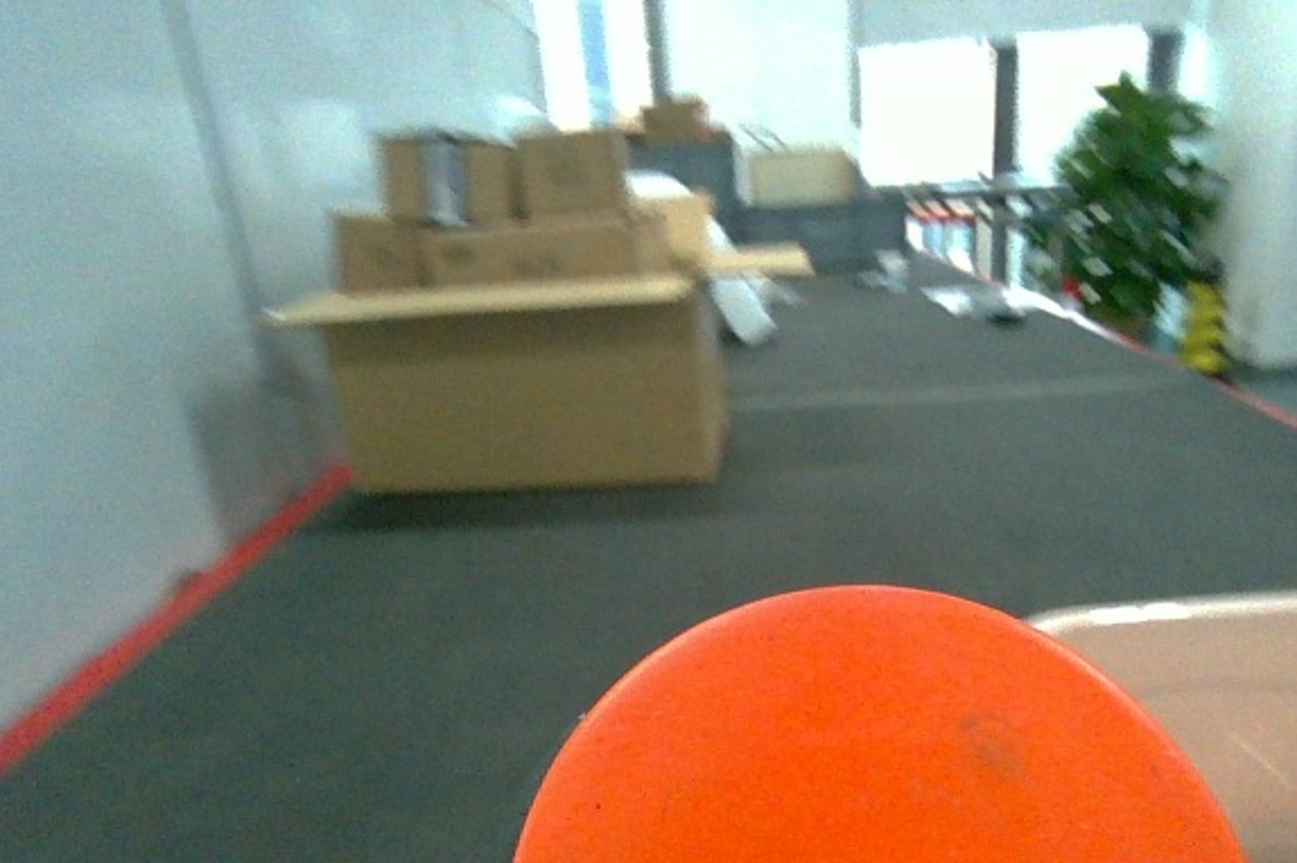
Q1. Using the camera axes x right, y down, z forward, what are the x, y, z coordinates of the orange disc in meters?
A1. (0.009, 0.019, 0.063)

